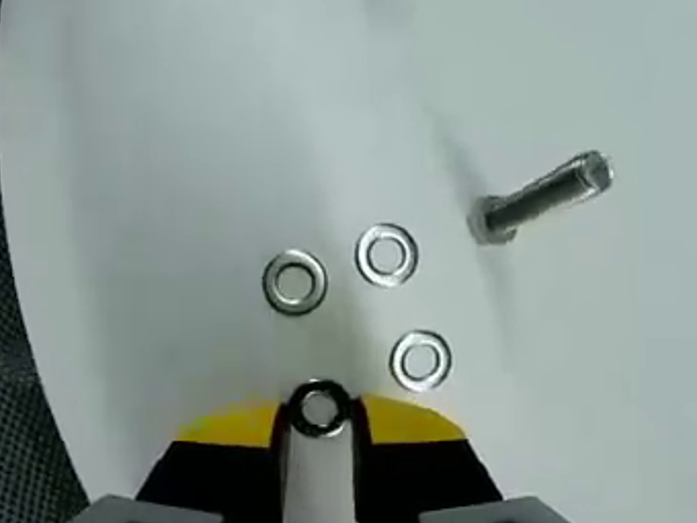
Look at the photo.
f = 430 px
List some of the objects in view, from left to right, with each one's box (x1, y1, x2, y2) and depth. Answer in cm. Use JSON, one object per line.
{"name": "silver metal washer", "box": [262, 248, 328, 316], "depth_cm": 13.4}
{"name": "silver metal washer", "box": [287, 379, 353, 439], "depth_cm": 12.3}
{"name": "silver metal washer", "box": [355, 224, 418, 287], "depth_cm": 13.5}
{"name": "silver metal washer", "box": [389, 330, 453, 392], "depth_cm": 12.8}
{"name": "silver metal bolt", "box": [469, 152, 613, 244], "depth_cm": 12.5}

